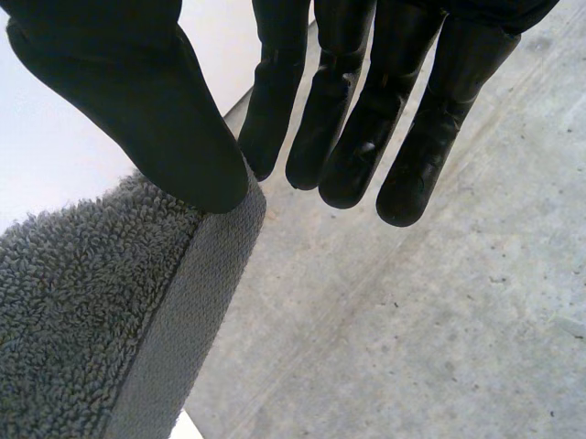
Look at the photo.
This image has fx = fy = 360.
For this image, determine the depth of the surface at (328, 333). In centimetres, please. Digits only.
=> 67
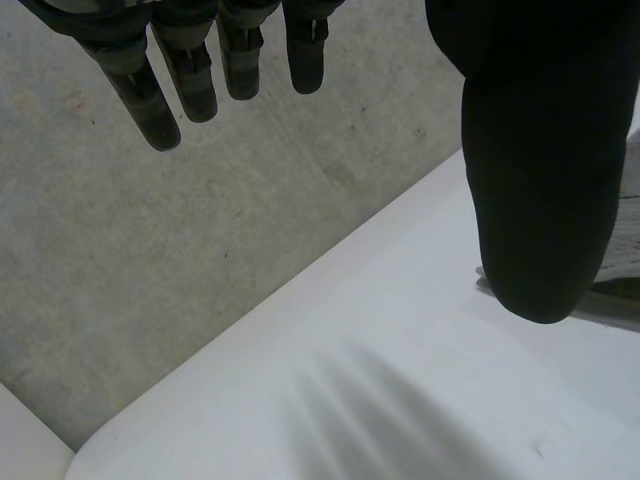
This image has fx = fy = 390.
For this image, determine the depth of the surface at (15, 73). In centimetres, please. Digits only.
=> 54
